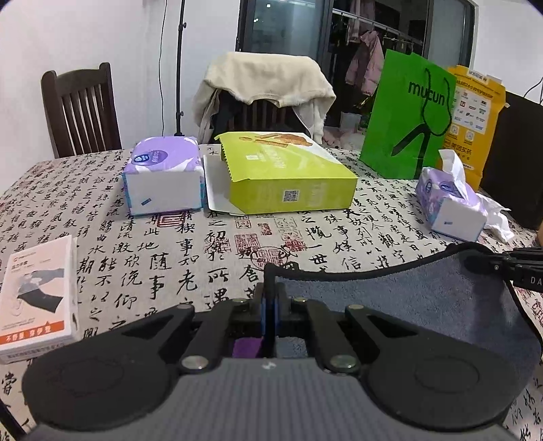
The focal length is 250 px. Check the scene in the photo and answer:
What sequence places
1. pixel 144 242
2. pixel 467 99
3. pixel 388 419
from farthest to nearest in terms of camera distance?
1. pixel 467 99
2. pixel 144 242
3. pixel 388 419

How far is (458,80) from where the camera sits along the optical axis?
405 mm

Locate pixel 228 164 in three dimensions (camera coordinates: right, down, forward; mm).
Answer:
(-55, -82, 327)

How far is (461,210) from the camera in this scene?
0.995 feet

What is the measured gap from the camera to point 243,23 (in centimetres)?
136.3

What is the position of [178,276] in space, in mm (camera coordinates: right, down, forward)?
(-88, 48, 230)

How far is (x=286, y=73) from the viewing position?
1.086 m

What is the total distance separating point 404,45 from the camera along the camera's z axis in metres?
2.179

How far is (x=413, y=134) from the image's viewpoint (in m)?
0.444

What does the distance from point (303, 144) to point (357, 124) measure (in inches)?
124.54

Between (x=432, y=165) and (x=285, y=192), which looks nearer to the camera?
(x=285, y=192)

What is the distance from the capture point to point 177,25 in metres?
1.076

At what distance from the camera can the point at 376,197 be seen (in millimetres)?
407

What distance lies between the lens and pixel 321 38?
1.527 m

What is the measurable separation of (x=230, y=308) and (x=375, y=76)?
111.63 inches

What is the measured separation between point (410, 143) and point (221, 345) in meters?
0.539

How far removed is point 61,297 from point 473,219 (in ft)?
1.715

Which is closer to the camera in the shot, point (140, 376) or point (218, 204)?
point (140, 376)

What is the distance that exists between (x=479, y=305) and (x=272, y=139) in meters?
0.395

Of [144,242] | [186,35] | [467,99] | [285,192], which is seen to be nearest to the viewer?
[144,242]

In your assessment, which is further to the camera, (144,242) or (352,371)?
(144,242)

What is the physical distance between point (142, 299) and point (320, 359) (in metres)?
0.192

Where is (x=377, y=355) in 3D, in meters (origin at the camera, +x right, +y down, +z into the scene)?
(0.030, 0.036, 0.060)
